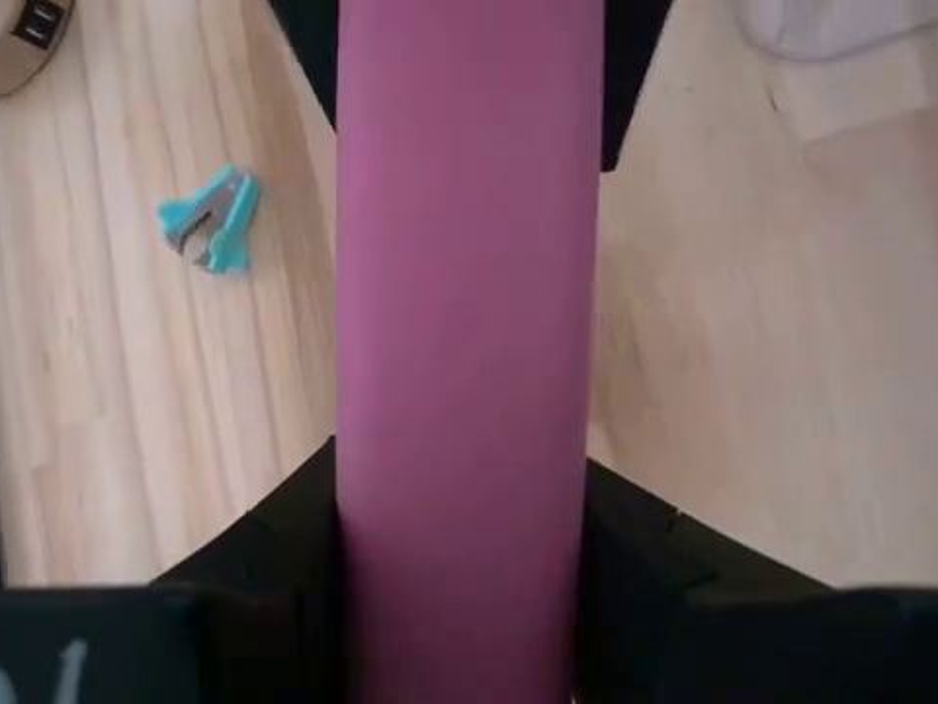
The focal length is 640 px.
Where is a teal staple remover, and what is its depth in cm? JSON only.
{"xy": [212, 216], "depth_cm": 33.7}
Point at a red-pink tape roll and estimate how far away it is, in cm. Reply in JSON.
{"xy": [468, 71], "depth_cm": 7.1}
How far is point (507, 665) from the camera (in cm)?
7.4
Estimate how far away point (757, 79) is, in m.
0.25
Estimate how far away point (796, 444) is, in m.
0.24
